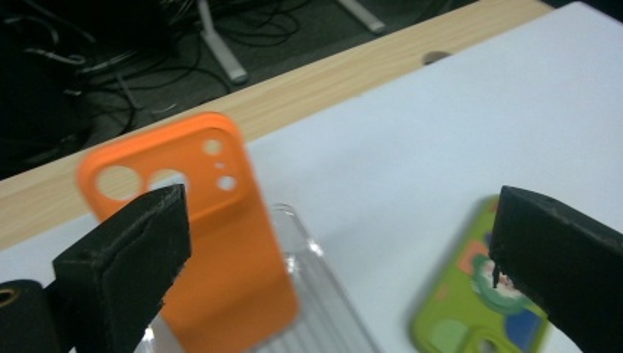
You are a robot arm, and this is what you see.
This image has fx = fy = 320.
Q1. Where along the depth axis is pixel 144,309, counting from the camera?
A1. 0.069 meters.

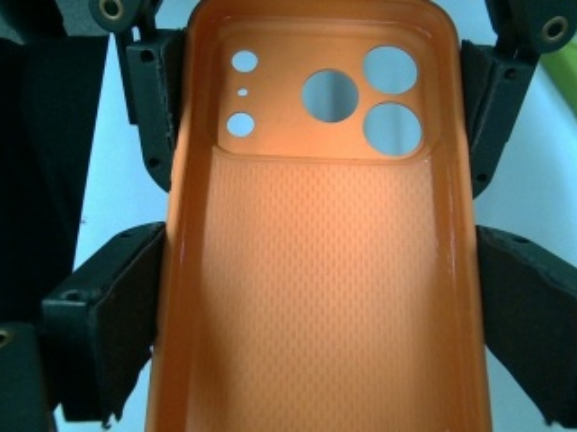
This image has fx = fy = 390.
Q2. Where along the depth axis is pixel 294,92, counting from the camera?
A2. 0.099 meters.

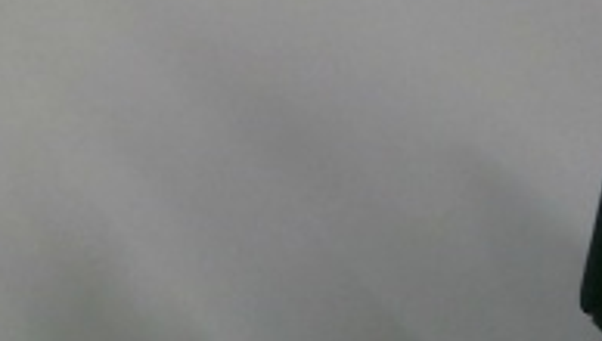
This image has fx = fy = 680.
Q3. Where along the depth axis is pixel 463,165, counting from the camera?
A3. 0.151 meters.

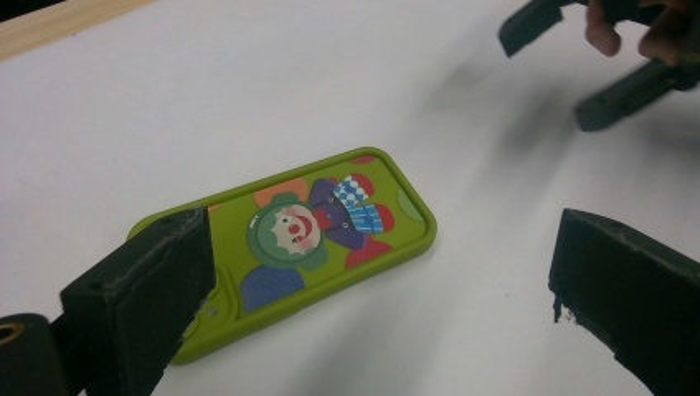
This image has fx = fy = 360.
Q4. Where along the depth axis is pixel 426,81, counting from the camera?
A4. 0.291 meters.

